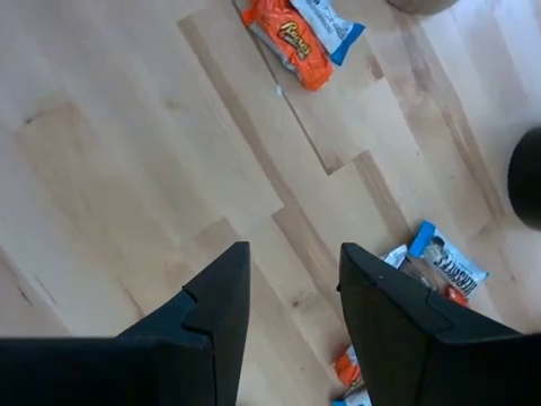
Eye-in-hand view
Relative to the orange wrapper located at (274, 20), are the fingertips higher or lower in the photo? lower
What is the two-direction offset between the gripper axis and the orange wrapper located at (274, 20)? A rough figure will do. left 1 centimetre, up 8 centimetres
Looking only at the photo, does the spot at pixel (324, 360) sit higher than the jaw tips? no
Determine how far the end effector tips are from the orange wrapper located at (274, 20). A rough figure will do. ~21 centimetres
